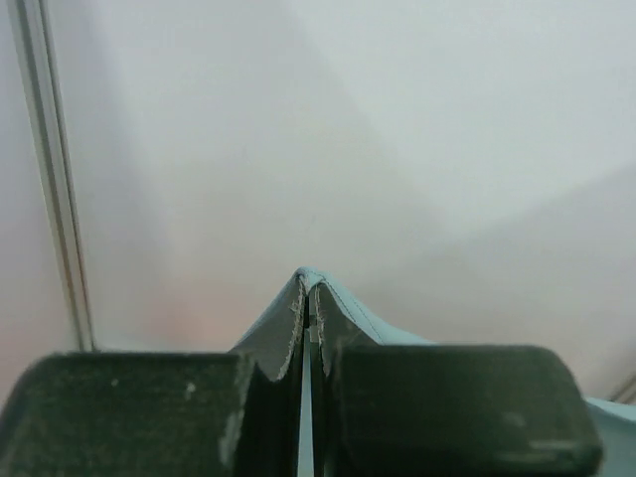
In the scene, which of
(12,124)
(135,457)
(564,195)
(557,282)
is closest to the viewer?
(135,457)

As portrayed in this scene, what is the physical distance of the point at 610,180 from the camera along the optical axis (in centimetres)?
59.0

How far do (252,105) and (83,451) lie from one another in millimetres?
540

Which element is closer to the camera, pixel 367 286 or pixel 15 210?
pixel 15 210

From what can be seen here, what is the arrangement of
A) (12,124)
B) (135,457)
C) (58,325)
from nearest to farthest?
(135,457), (12,124), (58,325)

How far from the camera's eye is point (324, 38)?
1.573 ft

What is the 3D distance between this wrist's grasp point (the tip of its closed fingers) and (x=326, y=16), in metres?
0.427

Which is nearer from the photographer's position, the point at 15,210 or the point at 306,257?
the point at 15,210

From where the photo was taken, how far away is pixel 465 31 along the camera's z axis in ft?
1.558

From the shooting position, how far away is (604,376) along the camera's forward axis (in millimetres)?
876

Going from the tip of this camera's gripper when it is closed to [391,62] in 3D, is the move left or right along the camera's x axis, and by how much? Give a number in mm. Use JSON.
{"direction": "right", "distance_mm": 95}

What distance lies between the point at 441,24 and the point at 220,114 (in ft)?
1.002

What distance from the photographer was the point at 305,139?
555 mm

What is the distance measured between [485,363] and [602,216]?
2.447ft

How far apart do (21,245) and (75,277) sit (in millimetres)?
161

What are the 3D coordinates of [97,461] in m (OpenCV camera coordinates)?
(-0.016, 0.016, 0.028)

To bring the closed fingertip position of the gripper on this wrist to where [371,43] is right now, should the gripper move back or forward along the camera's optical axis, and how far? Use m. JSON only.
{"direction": "forward", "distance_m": 0.333}

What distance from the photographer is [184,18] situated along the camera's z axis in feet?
1.522

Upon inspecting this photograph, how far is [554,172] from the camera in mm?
584

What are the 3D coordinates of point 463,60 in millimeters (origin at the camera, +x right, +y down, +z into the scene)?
(184, -230, 494)

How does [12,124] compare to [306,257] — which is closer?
[12,124]

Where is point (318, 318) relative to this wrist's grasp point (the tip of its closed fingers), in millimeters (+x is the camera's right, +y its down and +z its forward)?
(3, 2, -46)

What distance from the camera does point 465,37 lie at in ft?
1.570

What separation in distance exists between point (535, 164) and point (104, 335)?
84.6 centimetres

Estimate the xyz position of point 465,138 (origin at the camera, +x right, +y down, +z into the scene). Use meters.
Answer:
(0.209, -0.145, 0.554)

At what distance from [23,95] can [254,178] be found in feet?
0.984

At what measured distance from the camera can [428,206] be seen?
24.34 inches
